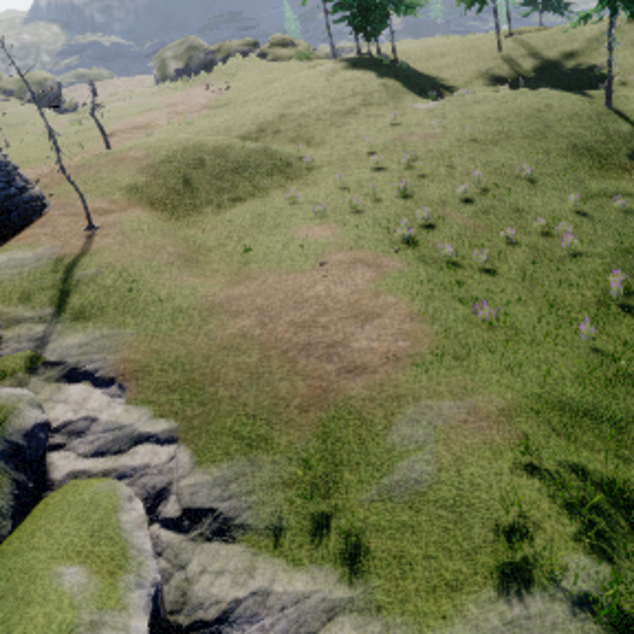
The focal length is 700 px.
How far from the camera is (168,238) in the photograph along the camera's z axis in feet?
88.3

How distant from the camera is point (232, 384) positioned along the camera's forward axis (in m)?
19.4

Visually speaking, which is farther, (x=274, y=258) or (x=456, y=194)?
(x=456, y=194)

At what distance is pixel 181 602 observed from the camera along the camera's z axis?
1565 cm

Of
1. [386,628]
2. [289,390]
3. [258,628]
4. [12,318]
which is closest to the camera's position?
[386,628]

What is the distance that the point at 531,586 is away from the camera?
1234 centimetres

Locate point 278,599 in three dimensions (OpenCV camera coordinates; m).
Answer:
(-0.73, 5.37, 14.65)

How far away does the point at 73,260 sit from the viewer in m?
25.4

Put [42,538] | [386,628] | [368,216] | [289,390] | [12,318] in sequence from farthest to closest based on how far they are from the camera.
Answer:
[368,216] > [12,318] > [289,390] > [42,538] > [386,628]

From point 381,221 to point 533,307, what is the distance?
7477 mm

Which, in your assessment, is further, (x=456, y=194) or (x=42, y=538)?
(x=456, y=194)

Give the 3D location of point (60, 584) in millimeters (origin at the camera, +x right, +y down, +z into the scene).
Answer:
(-4578, 4666, 13534)

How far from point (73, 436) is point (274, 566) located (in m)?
6.91

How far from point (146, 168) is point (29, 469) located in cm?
1805

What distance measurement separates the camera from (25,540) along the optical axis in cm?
1596

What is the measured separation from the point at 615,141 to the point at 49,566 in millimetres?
29412

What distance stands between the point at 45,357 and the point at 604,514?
51.3 ft

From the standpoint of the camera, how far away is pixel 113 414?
19355 millimetres

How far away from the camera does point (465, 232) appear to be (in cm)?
2604

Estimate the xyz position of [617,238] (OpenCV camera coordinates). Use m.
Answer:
(11.08, -2.98, 25.57)

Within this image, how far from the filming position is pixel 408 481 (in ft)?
49.8

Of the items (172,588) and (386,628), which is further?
(172,588)

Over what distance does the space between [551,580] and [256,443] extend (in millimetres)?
7803
